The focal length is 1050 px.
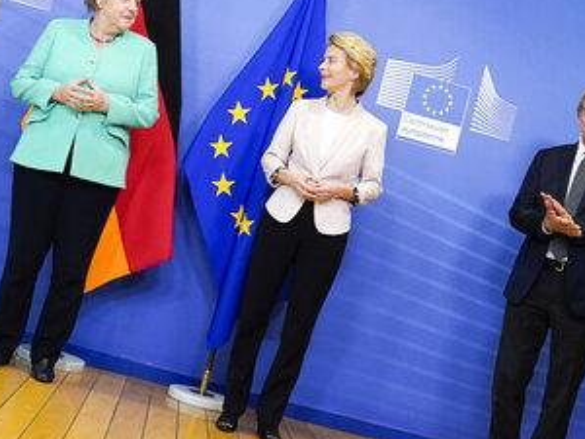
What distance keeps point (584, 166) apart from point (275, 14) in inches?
58.2

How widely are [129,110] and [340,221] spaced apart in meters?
0.87

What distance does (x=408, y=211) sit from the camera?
15.1ft

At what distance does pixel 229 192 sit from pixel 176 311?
1.90 feet

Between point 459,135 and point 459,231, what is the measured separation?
0.42 m

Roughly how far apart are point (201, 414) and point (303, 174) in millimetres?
965

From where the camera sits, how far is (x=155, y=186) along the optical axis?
433cm

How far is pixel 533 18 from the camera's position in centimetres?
466

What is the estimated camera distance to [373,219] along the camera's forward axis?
4581 millimetres

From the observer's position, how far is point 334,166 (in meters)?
4.00

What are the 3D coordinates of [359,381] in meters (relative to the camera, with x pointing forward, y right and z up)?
(4.59, 0.29, -0.69)

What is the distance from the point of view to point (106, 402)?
12.4 ft

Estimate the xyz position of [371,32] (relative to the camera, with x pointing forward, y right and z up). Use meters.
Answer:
(4.60, 0.35, 0.83)

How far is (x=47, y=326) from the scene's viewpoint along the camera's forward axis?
3.89m

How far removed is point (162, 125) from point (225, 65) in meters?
0.41

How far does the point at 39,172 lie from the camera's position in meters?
3.84

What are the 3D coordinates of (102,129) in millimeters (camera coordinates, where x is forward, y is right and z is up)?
(3842, -679, 326)

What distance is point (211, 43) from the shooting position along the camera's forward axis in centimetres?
454
